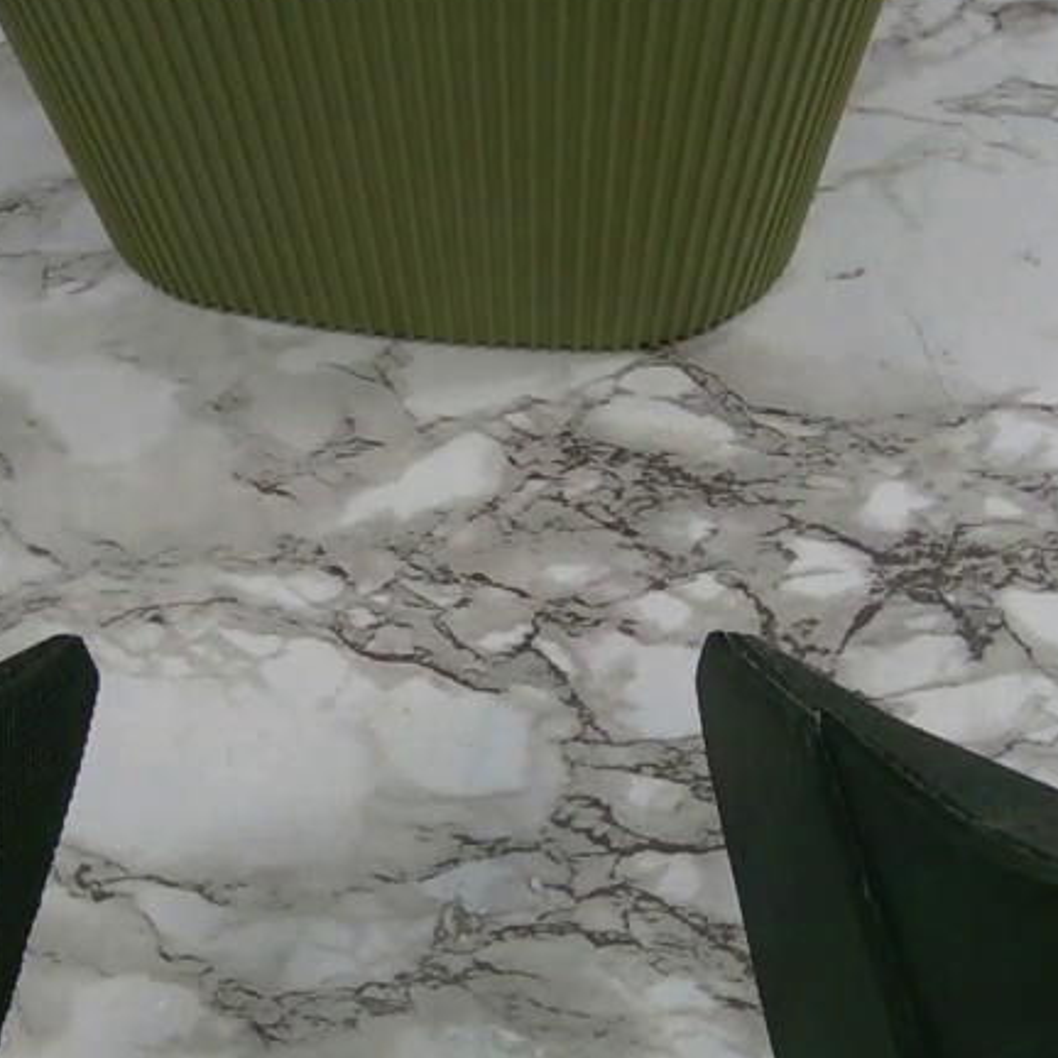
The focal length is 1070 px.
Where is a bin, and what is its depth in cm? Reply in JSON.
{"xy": [473, 133], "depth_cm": 21.1}
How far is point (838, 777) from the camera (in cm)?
10.1
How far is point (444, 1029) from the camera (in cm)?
18.4
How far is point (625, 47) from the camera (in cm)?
19.1
